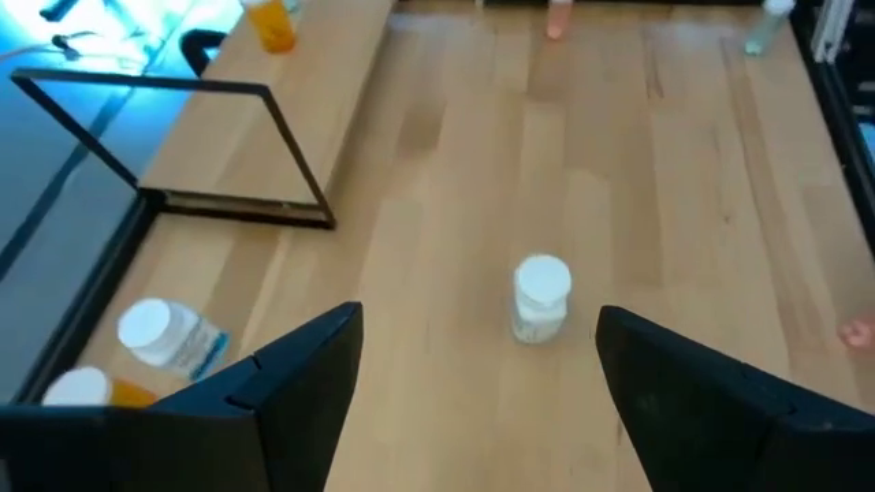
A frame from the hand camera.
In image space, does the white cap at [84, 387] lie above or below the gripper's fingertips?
below
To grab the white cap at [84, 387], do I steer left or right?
left
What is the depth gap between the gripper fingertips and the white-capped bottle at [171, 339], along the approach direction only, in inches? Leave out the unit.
8
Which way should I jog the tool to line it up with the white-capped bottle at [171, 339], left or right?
left
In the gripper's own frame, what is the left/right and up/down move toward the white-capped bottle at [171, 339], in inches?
left 8, then down 5
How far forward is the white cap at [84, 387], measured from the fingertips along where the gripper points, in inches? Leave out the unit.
7
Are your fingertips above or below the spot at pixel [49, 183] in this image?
below
